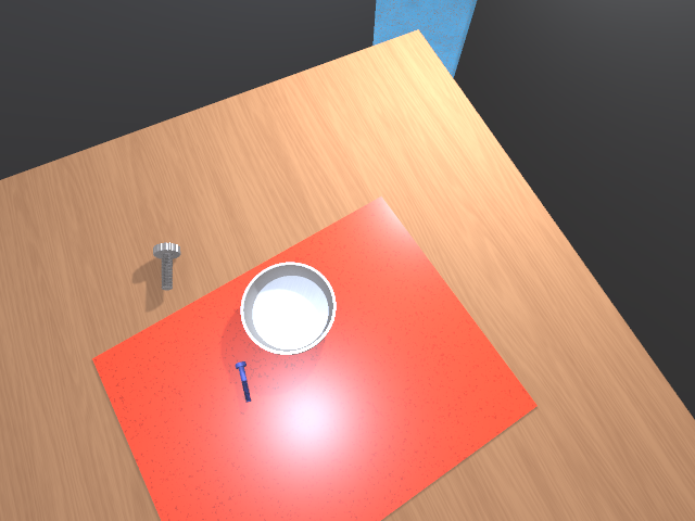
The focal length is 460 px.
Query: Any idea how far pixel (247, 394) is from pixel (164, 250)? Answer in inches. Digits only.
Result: 7.2
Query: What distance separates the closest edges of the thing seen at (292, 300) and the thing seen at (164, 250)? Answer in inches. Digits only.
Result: 3.3
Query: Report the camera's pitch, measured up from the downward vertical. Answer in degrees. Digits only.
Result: 21
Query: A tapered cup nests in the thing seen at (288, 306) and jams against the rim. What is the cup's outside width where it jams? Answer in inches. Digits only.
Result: 3.7
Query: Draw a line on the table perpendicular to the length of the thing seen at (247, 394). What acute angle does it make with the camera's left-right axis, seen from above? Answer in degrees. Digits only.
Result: 18
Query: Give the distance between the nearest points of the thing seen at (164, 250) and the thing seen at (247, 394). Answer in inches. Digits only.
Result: 4.4
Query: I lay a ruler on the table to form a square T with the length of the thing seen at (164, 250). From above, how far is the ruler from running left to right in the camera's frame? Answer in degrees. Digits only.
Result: 9
